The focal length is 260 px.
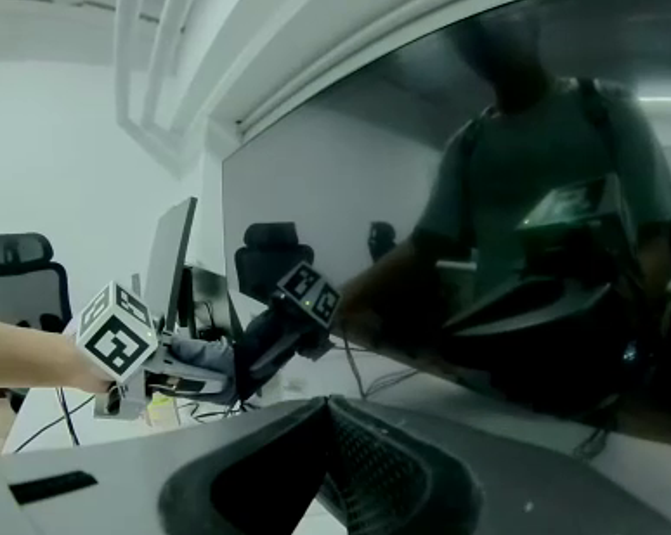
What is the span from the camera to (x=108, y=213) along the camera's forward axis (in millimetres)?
1437

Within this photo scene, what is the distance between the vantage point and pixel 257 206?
0.239 metres

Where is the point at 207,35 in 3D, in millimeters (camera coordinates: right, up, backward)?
(-581, 1056, -886)

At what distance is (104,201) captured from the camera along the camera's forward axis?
141.8cm

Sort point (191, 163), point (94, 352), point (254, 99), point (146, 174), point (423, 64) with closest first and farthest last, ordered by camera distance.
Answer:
point (423, 64), point (94, 352), point (254, 99), point (191, 163), point (146, 174)

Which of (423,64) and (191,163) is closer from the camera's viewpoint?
(423,64)

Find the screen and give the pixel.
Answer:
(593,253)

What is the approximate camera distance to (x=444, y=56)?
95mm

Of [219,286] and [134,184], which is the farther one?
[134,184]

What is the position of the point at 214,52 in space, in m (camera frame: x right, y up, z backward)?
(-0.550, 0.978, -0.930)

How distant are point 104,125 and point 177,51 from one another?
2.753ft

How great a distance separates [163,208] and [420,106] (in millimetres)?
2095

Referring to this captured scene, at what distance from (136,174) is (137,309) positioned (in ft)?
6.323

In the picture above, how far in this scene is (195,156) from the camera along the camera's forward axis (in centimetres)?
135.6

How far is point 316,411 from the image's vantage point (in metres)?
0.098

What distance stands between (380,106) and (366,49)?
792mm

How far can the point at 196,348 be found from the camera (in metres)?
0.308

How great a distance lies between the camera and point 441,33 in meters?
0.093
